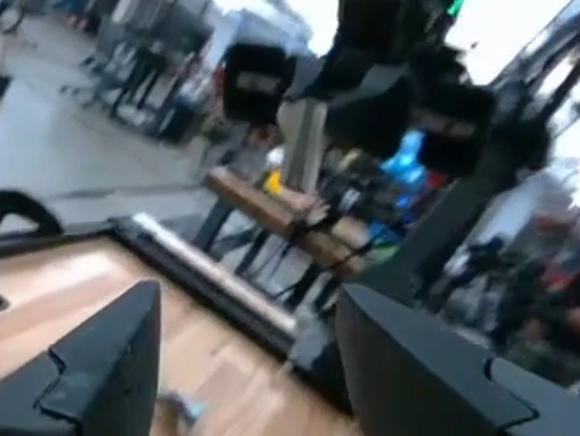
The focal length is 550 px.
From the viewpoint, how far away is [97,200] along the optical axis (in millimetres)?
3440

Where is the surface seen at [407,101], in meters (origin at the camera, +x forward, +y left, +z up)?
(0.378, -0.075, 0.077)

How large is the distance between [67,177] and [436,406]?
3764 millimetres

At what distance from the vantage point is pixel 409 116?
15.16 inches

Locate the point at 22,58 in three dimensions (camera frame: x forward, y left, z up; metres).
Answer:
(4.765, 2.463, 1.479)

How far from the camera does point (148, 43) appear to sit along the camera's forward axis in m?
4.816

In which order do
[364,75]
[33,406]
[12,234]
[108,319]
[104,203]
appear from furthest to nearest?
[104,203], [12,234], [364,75], [108,319], [33,406]

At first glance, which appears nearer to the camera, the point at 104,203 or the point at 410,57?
the point at 410,57

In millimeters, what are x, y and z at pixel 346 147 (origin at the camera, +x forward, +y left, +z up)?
(359, -34, 45)

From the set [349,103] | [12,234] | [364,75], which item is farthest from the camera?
[12,234]

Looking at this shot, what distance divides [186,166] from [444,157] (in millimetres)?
4605

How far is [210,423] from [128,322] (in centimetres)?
49.4

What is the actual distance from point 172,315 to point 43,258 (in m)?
0.184

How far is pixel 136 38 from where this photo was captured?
483.3 centimetres

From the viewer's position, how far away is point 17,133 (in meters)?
3.761

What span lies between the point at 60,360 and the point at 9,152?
381.5 cm

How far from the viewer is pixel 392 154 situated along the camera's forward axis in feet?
1.277

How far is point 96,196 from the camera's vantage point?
3478mm

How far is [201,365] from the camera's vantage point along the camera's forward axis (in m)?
0.637

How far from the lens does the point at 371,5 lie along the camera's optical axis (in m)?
0.390

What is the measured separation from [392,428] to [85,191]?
3.685 m

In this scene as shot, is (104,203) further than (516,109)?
Yes

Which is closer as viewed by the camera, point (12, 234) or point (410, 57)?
point (410, 57)
